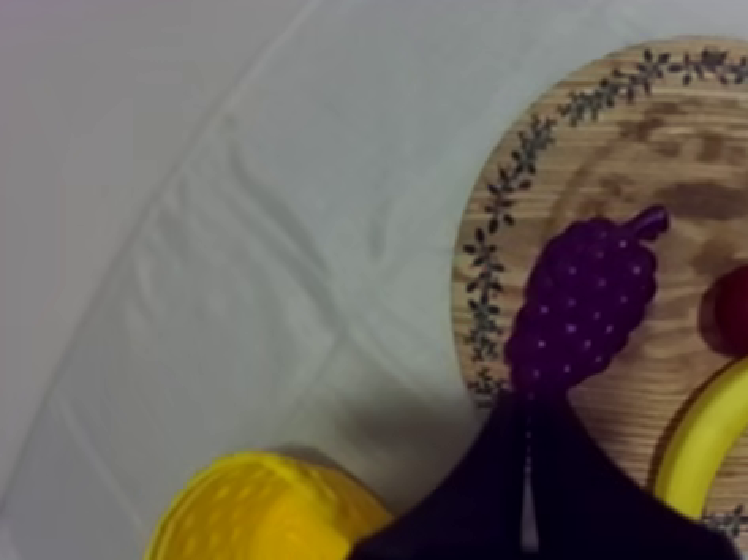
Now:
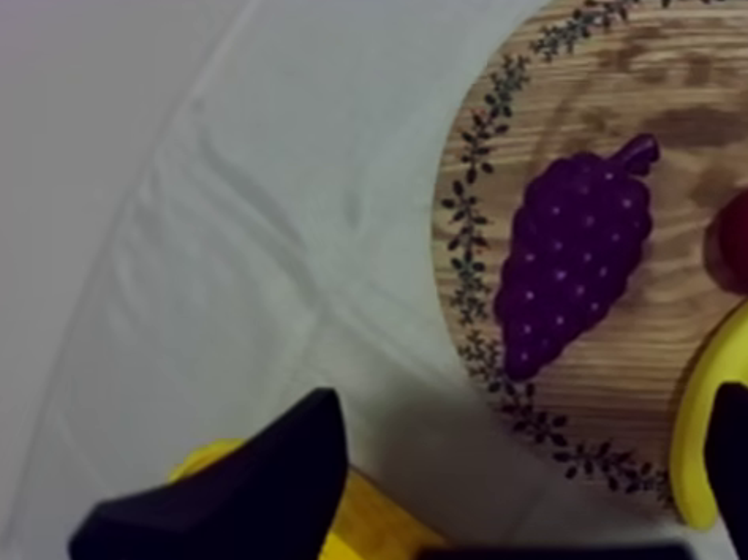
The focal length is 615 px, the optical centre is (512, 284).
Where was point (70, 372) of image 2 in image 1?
[79, 362]
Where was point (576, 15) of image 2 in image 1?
[603, 83]
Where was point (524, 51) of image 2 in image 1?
[551, 113]
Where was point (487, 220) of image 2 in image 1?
[505, 268]
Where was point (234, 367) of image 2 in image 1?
[249, 378]
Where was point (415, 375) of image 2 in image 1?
[424, 403]
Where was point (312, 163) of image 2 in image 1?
[341, 193]
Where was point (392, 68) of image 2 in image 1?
[426, 112]
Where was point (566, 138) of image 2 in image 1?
[584, 199]
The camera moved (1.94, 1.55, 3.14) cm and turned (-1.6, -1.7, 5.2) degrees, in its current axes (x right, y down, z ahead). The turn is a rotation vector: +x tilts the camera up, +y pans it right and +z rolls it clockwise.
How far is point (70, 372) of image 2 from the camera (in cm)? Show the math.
In image 1: (79, 362)
Lens distortion: too large to triangulate
Depth by eye ≈ 44.6 cm
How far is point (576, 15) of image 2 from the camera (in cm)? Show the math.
In image 1: (603, 83)
Lens distortion: too large to triangulate
Depth by eye ≈ 34.2 cm
